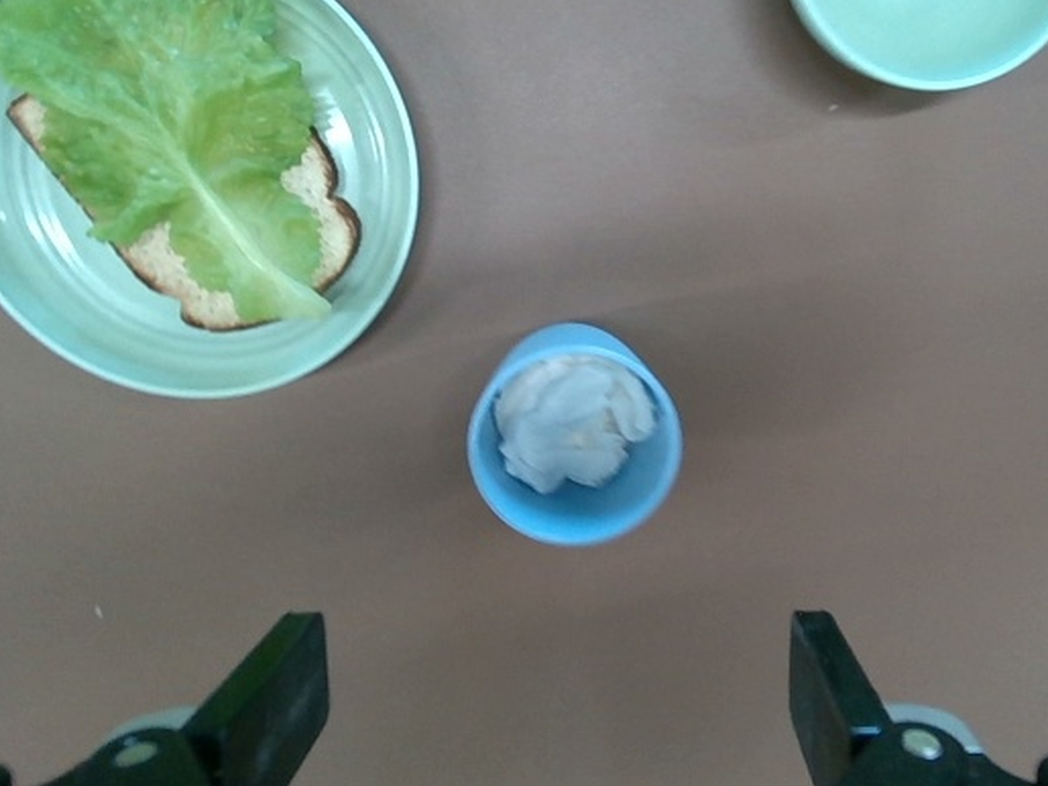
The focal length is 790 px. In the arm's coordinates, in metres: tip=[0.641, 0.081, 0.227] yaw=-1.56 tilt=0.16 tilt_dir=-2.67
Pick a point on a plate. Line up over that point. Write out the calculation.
Plate: at (37, 314)
Spot straight below the gripper: (557, 385)
Error right in the image ≈ -0.230 m
Error up in the image ≈ 0.030 m
Image right, in the arm's axes = (cos(yaw), sin(yaw)) = (cos(-1.56), sin(-1.56)) = (0.011, -1.000)
Image up, in the arm's axes = (-sin(yaw), cos(yaw)) = (1.000, 0.011)
Move = error right · image right + error up · image up = -0.230 · (0.011, -1.000) + 0.030 · (1.000, 0.011) = (0.027, 0.230) m
Target = tip + move = (0.641, 0.081) + (0.027, 0.230) = (0.668, 0.311) m
Distance to move = √(0.027² + 0.230²) = 0.232 m
Lined up already (within 0.02 m)? 0.232 ≥ 0.02, so no
